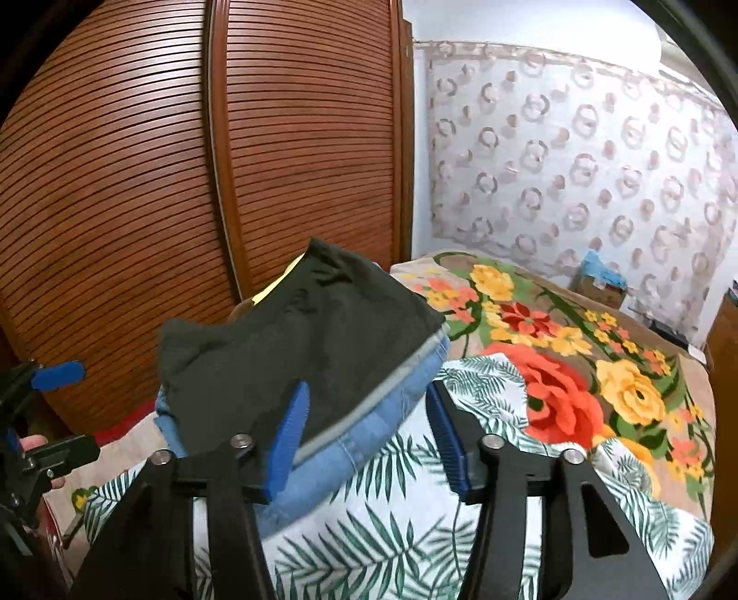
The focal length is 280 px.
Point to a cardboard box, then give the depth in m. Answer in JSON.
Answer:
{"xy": [599, 288], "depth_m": 1.204}

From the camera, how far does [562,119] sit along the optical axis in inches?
42.35

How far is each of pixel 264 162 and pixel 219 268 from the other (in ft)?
1.217

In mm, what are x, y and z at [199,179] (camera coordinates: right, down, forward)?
(-498, -397, 662)

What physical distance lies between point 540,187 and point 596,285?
26.76 inches

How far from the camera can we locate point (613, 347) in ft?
2.292

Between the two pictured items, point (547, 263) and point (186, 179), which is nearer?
point (186, 179)

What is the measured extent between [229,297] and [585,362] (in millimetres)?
1165

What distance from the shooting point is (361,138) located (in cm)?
101.6

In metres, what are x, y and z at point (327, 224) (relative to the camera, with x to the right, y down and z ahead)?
(-0.163, -0.355, 1.077)

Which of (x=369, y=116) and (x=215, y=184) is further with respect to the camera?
(x=369, y=116)

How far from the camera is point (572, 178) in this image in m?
1.225

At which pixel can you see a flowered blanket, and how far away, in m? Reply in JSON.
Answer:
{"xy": [567, 355], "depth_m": 0.693}

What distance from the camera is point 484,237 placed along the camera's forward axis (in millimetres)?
1821

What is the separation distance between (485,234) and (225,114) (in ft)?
5.620

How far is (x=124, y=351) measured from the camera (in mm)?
638

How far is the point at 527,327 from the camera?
0.806m

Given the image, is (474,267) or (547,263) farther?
(547,263)

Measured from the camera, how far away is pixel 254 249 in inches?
34.50
